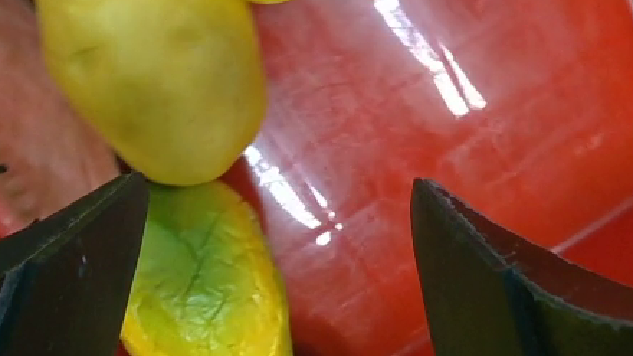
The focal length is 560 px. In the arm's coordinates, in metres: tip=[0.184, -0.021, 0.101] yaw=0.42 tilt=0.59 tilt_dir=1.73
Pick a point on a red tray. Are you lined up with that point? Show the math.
Red tray: at (551, 61)
Going straight down, the gripper lands at: (258, 137)
Error right in the picture ≈ 0.137 m
Error up in the picture ≈ 0.014 m
Picture right, in the arm's axes = (cos(yaw), sin(yaw)) = (cos(0.42), sin(0.42)) = (0.913, 0.408)
Picture up, in the arm's axes = (-sin(yaw), cos(yaw)) = (-0.408, 0.913)
Move = error right × picture right + error up × picture up = 0.137 × (0.913, 0.408) + 0.014 × (-0.408, 0.913) = (0.119, 0.069) m
Goal = tip + move = (0.184, -0.021) + (0.119, 0.069) = (0.303, 0.048) m
Length of the move = √(0.119² + 0.069²) = 0.138 m
Lined up (within 0.02 m)? 0.138 ≥ 0.02, so no
